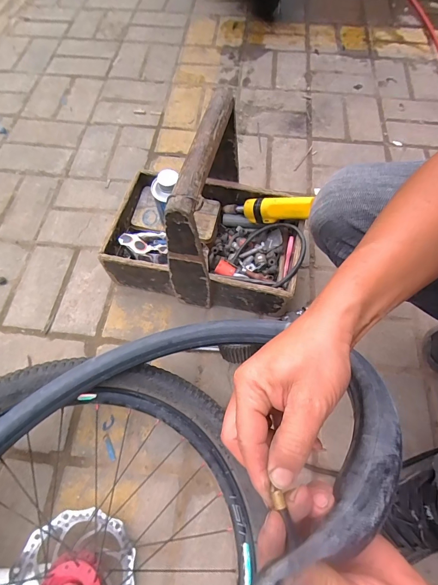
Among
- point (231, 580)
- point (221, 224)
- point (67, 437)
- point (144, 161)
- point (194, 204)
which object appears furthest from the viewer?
point (144, 161)

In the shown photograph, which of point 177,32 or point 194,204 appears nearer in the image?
point 194,204

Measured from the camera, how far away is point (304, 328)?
0.750 feet

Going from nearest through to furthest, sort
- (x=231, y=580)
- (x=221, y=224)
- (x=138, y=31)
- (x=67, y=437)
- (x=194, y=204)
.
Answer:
1. (x=194, y=204)
2. (x=231, y=580)
3. (x=67, y=437)
4. (x=221, y=224)
5. (x=138, y=31)

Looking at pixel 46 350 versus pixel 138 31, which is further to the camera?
pixel 138 31

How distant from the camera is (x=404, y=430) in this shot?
0.530m

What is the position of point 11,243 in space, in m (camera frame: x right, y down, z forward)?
(-0.452, -0.107, 0.692)

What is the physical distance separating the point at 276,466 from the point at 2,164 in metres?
0.926

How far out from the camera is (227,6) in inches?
41.70

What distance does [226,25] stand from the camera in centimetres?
102.6

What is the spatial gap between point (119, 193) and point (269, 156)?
1.256 ft

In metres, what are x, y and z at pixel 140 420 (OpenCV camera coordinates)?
(-0.133, 0.217, 0.540)

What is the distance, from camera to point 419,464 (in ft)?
1.648

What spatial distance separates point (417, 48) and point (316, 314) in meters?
1.227

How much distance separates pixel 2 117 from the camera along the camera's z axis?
33.80 inches

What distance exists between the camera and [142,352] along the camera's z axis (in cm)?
45.2

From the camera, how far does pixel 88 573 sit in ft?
1.229

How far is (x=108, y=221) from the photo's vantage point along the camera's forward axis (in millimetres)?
718

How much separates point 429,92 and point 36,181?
1.087m

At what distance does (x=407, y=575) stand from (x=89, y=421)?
1.557ft

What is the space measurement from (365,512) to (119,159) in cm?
83.6

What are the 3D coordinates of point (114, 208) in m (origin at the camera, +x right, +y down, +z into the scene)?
(-0.240, -0.192, 0.732)
